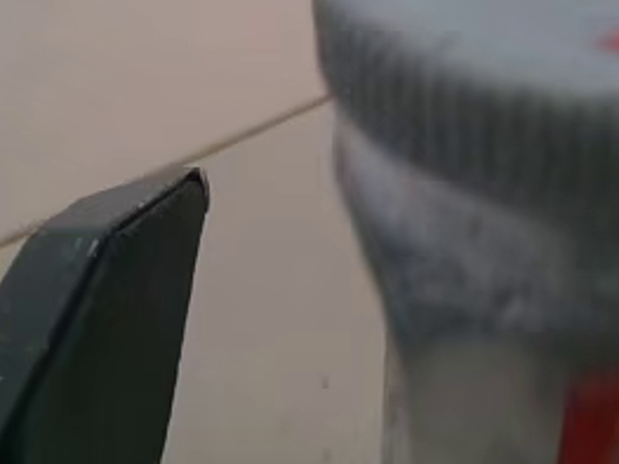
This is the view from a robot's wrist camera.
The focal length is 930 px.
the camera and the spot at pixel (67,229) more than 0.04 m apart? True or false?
True
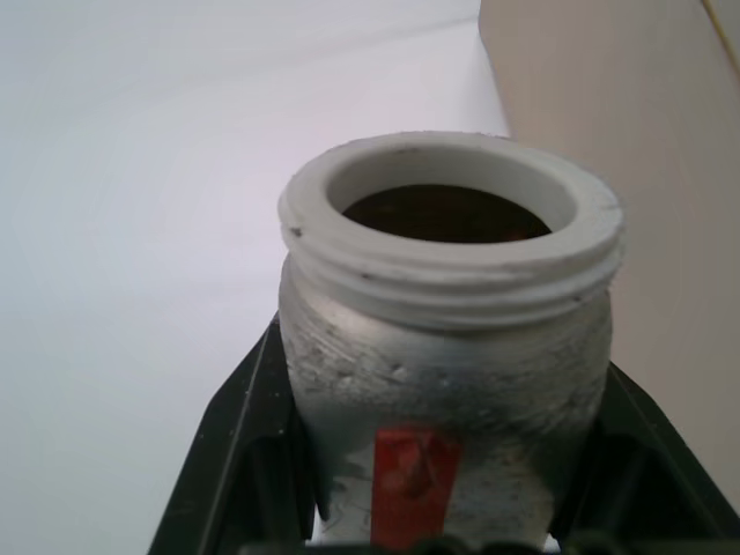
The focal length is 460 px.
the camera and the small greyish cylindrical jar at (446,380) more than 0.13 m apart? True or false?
False
